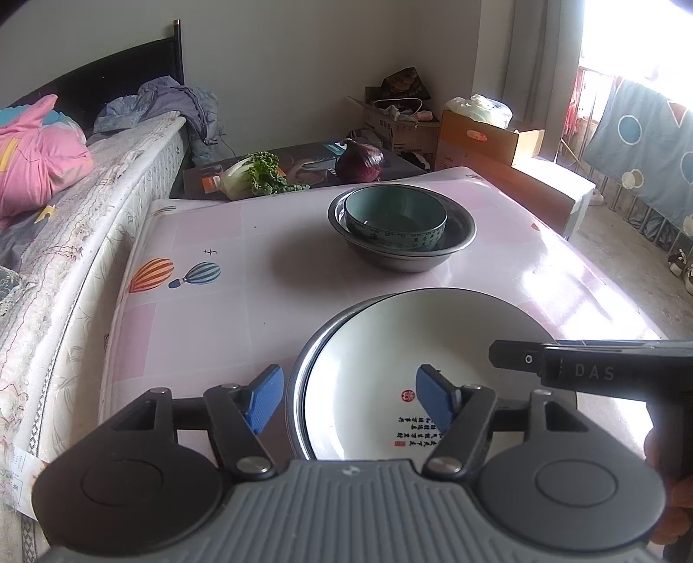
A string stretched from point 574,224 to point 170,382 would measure 122.8 cm.
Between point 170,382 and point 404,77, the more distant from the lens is point 404,77.
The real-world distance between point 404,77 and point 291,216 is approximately 160.6 cm.
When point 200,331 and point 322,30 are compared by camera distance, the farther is point 322,30.
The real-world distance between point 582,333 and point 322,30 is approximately 184.8 cm.
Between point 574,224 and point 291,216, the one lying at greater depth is point 574,224.
